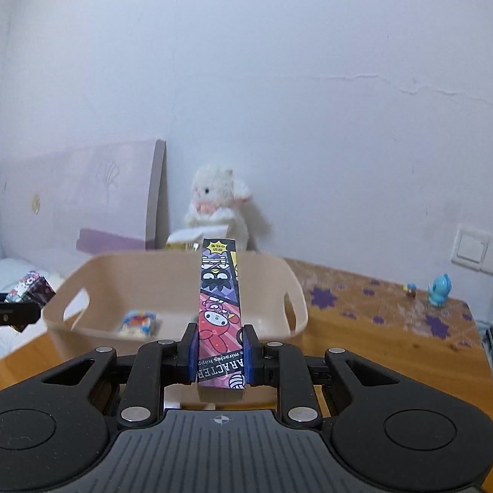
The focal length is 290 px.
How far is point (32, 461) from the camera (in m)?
0.035
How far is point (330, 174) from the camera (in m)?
0.583
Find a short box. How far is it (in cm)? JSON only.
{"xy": [33, 290], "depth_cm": 20.4}
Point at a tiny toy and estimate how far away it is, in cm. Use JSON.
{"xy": [411, 290], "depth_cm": 52.2}
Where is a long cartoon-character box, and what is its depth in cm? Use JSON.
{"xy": [220, 292], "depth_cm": 15.0}
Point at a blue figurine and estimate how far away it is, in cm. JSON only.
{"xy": [439, 290], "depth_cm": 47.3}
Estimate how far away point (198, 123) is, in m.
0.696
